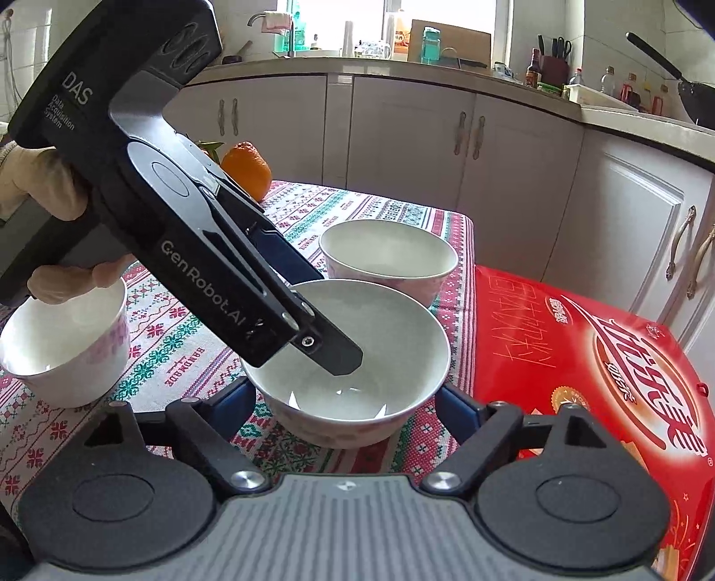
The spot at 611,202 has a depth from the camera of 61.1 centimeters.
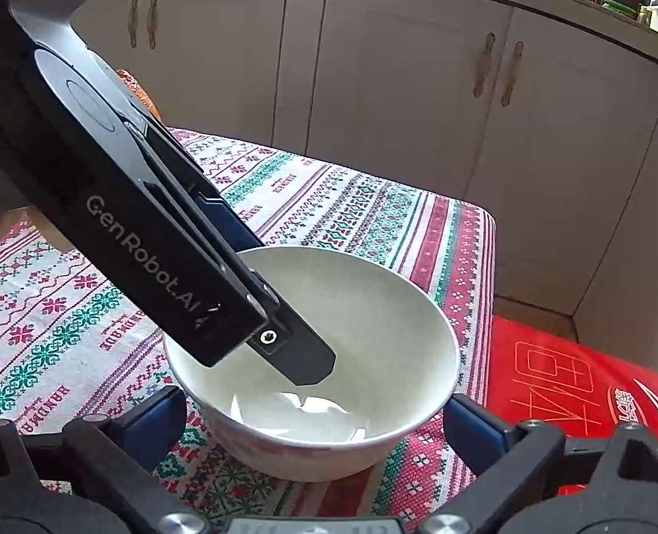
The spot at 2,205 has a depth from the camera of 10.8 centimeters.
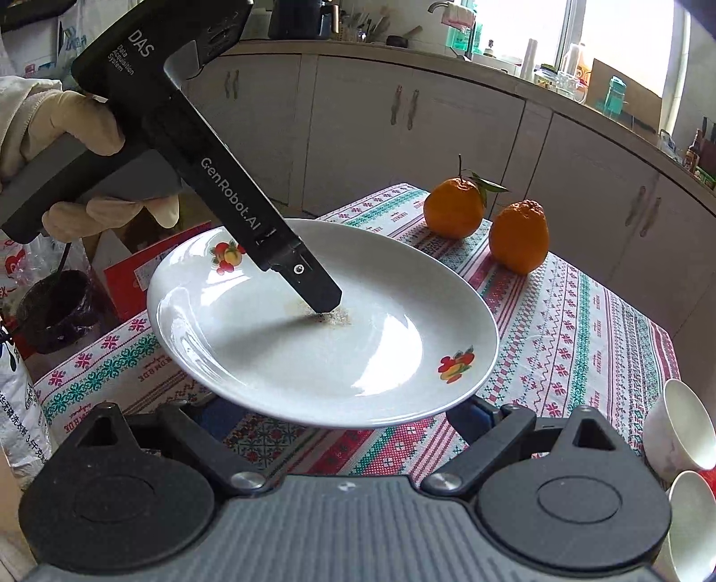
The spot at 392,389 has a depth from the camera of 14.0 centimeters.
